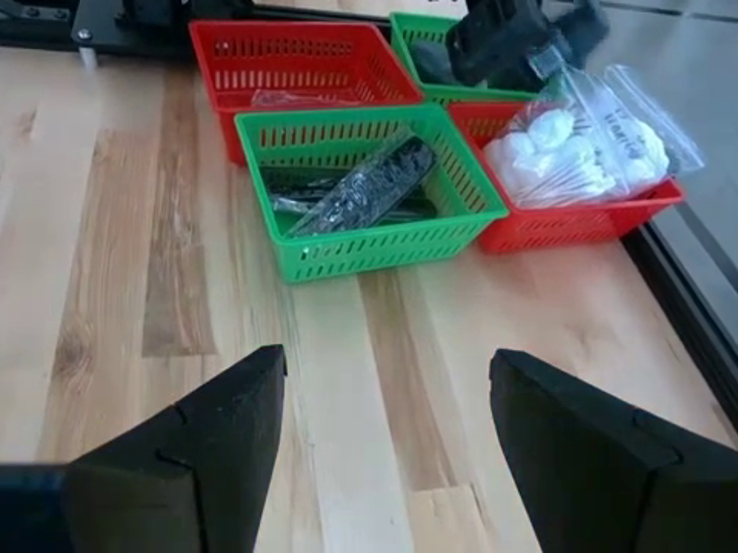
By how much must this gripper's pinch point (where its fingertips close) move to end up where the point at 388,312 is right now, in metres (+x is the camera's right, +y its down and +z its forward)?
(0.008, 0.004, 0.212)

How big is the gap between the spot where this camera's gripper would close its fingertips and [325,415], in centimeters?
17.3

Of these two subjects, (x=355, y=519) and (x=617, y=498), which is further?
(x=355, y=519)

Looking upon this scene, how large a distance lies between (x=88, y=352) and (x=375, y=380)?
6.28 inches

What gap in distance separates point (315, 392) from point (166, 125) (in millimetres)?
244

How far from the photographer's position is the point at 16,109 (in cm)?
35.0

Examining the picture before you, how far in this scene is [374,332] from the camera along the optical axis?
309 mm

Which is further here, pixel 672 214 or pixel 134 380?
pixel 672 214

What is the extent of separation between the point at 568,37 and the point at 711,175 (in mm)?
2334

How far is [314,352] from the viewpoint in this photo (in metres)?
0.291

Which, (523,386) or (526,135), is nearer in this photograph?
(523,386)

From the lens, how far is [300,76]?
429 millimetres

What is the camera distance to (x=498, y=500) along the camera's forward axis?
26.6cm

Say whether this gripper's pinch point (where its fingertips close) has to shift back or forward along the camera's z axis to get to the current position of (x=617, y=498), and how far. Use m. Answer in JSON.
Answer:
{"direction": "back", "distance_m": 0.044}

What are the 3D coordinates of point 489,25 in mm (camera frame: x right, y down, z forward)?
(71, -150, 300)

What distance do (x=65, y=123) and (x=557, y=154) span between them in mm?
355

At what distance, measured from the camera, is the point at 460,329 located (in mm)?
326

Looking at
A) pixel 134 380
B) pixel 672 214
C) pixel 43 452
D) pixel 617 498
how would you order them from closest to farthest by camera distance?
pixel 617 498 → pixel 43 452 → pixel 134 380 → pixel 672 214

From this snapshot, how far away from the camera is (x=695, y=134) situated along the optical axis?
243.1 centimetres

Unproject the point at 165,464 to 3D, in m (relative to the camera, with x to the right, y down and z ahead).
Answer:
(-0.024, 0.022, 0.056)

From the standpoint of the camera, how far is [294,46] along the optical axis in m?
0.410

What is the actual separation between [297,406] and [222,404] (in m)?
0.204

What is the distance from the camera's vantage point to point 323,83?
44.1 centimetres

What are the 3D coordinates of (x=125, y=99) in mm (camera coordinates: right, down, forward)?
(-194, -141, 384)

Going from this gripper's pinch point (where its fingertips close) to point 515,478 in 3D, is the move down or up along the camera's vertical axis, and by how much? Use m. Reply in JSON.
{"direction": "down", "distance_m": 0.018}

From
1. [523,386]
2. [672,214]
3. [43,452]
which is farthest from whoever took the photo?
[672,214]

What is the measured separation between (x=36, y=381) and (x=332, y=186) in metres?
0.222
